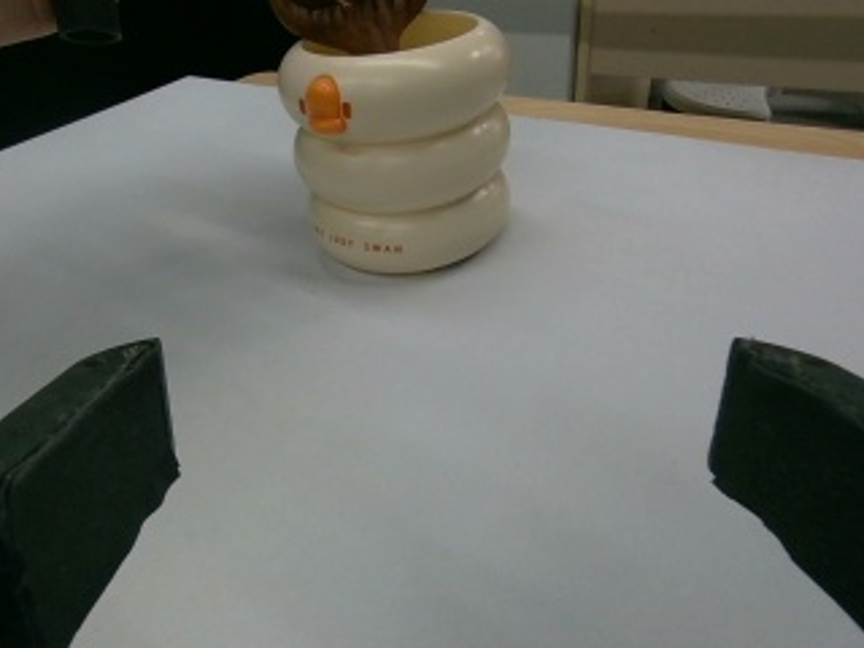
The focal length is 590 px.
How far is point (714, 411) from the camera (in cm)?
19.7
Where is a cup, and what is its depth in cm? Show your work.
Pixel: (398, 149)
Edge pixels: (388, 53), (438, 268)
Size in pixels = sqrt((438 - 388)**2 + (268 - 53)**2) = 221 px
Physical size ~ 9.5 cm
Distance from the camera = focal length * physical size / size in pixels = 590 * 9.5 / 221 = 25.4 cm
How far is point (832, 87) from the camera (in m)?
1.16
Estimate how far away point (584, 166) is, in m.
0.35
